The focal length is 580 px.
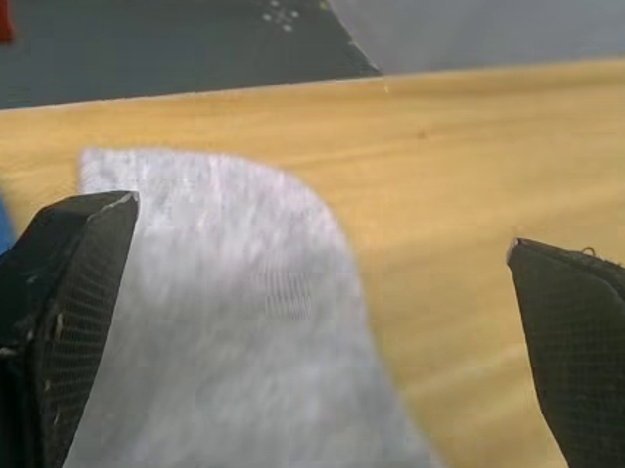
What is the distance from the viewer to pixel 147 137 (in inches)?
6.06

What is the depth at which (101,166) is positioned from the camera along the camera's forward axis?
13.9cm

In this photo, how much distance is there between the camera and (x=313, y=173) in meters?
0.168

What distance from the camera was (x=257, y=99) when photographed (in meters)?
0.170

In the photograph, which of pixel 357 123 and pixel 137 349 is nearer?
pixel 137 349

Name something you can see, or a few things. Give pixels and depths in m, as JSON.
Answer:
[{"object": "light grey sock", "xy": [236, 335], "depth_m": 0.138}]

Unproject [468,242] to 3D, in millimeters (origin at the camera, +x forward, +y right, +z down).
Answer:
(179, 48, 3)

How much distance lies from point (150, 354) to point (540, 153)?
0.153 meters

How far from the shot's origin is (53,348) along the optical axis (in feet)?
0.217

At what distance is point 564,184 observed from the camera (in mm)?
205

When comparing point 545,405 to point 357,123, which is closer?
point 545,405

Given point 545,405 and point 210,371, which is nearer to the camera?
point 545,405

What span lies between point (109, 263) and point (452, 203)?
122 millimetres

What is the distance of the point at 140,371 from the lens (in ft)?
0.407

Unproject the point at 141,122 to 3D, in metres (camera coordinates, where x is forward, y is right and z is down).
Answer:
(0.154, -0.047, -0.030)

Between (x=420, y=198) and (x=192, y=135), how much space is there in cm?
7.2

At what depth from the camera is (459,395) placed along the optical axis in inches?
6.25
